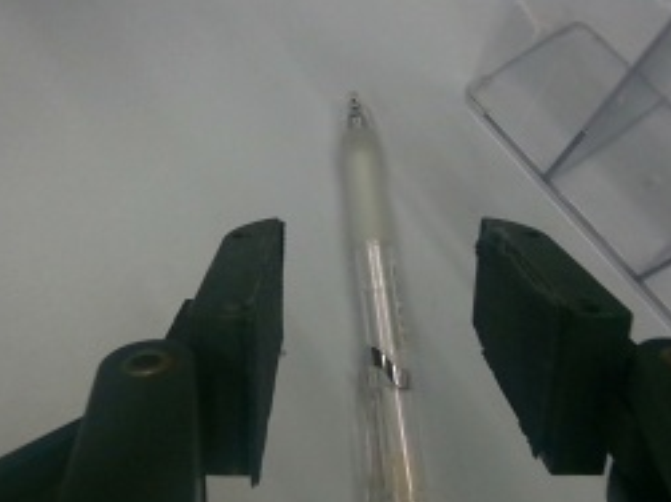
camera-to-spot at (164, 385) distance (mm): 64
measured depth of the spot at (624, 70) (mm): 204
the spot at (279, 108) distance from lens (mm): 197
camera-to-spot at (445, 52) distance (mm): 206
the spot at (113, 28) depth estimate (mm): 208
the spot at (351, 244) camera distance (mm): 182
